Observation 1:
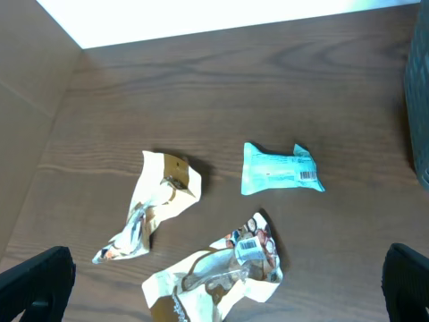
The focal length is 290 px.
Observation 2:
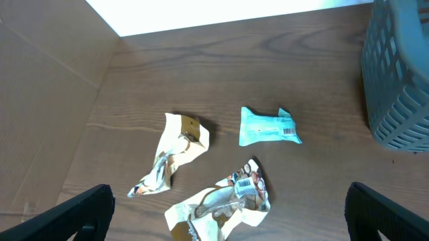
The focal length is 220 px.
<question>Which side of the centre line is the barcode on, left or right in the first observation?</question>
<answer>Right</answer>
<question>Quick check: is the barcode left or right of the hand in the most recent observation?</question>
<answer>Right</answer>
